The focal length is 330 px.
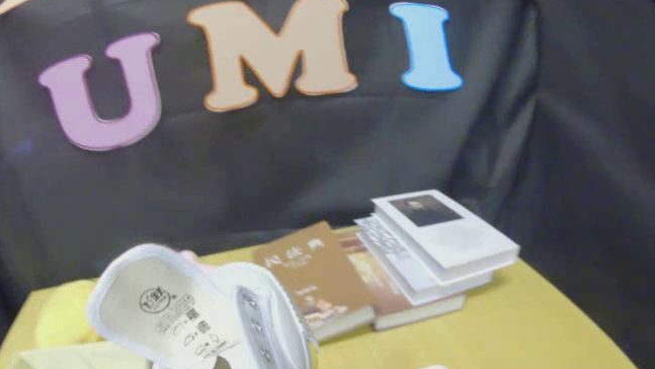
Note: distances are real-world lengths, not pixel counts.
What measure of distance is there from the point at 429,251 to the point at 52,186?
31.98 inches

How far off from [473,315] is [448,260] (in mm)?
125

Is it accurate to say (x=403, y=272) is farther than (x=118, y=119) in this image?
No

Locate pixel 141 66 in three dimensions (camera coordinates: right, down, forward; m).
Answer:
(-0.365, -0.310, 0.577)

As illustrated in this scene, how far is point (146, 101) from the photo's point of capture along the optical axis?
610 mm

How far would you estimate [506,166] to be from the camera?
84.3cm

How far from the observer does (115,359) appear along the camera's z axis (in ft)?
0.84

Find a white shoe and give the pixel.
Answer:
[210,334]

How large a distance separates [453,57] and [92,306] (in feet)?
2.82

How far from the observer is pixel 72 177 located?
23.78 inches

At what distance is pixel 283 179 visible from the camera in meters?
0.76

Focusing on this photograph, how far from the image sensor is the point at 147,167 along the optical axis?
66.0cm

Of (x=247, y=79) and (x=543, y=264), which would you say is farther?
(x=543, y=264)

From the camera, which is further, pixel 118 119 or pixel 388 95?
pixel 388 95

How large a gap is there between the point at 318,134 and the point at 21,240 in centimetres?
82.1

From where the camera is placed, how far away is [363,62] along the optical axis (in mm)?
697

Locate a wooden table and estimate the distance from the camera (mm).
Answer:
(534, 364), 342 mm

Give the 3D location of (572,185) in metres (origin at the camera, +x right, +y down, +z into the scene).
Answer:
(0.649, -0.052, 0.714)

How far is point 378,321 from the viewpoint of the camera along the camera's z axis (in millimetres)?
435
